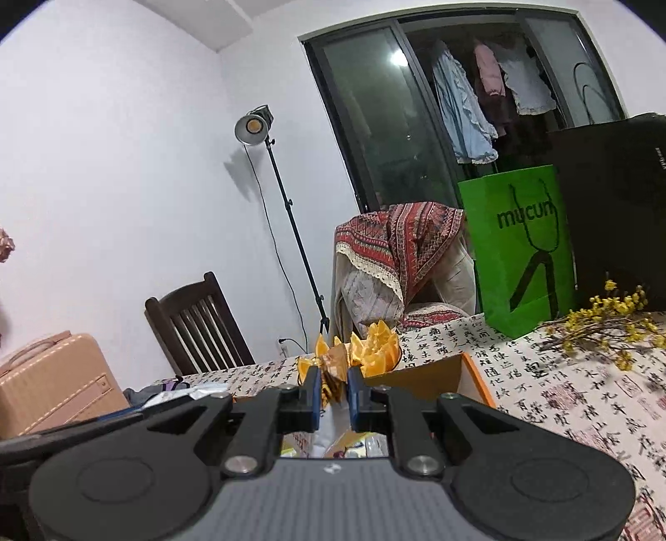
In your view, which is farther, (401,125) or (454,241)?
(401,125)

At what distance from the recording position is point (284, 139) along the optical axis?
5.581ft

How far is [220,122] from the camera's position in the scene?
5.125 feet

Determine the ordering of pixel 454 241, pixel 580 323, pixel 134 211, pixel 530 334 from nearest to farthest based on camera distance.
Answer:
pixel 580 323 < pixel 530 334 < pixel 134 211 < pixel 454 241

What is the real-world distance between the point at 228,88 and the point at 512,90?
7.780ft

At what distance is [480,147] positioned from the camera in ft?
6.706

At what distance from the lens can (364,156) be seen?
1.826m

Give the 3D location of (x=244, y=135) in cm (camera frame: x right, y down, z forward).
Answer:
(-48.3, -89.2, 144.9)

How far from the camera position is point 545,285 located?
1.457 feet

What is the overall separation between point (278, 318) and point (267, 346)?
0.243 meters

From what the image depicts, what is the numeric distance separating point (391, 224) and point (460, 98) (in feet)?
5.897

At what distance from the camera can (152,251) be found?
37.03 inches

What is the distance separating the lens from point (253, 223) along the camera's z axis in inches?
69.39

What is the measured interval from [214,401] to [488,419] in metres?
0.078

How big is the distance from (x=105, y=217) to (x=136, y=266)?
0.197m

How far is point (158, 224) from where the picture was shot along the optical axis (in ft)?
3.249

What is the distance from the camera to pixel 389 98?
66.79 inches

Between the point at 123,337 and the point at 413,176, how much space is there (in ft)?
5.962

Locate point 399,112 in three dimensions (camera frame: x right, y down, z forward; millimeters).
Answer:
(425, -1227, 1717)

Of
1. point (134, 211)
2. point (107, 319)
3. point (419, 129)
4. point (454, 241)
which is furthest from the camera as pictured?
point (419, 129)

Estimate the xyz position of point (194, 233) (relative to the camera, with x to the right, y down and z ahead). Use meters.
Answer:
(-0.595, -0.285, 1.205)

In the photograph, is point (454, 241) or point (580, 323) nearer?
point (580, 323)

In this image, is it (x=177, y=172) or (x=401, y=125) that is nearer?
(x=177, y=172)
